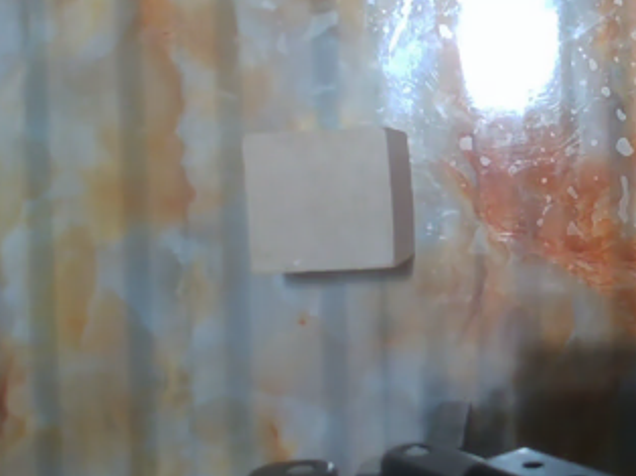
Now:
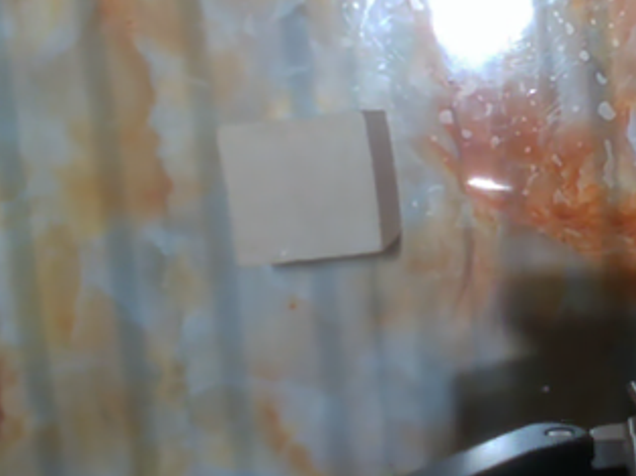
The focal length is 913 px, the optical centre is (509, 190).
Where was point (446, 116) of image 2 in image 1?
[466, 142]
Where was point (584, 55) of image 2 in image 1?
[605, 91]
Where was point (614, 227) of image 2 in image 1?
[626, 263]
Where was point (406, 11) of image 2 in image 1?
[434, 37]
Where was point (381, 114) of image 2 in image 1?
[403, 135]
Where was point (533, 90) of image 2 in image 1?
[553, 122]
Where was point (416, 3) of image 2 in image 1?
[444, 30]
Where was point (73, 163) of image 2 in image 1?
[100, 166]
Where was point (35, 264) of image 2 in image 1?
[53, 263]
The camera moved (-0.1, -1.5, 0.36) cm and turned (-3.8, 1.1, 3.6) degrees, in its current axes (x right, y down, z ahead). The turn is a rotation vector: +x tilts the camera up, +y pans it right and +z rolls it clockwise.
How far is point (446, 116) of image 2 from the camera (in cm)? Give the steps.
Same point in image 1: (466, 142)
Lens distortion: small
Without the rotation = (466, 142) rotated by (3.8, -1.1, -3.6) degrees = (443, 84)
Parallax in y = 84 - 116 = -32 px
Pixels from centre = 84 - 190 = -106 px
Depth = (focal length * move down - pixels from centre * move ahead) / parallax = (913 * (-1.5) - (-106) * 0.36) / (-32) = (-1369.5 - (-38.16)) / (-32) = -1331.34 / (-32) = 41.6 cm
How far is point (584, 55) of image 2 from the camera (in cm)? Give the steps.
Same point in image 1: (605, 91)
Lens distortion: small
Without the rotation = (605, 91) rotated by (3.8, -1.1, -3.6) degrees = (580, 24)
Parallax in y = 24 - 55 = -31 px
Pixels from centre = 24 - 190 = -166 px
Depth = (focal length * move down - pixels from centre * move ahead) / parallax = (913 * (-1.5) - (-166) * 0.36) / (-31) = (-1369.5 - (-59.76)) / (-31) = -1309.74 / (-31) = 42.2 cm
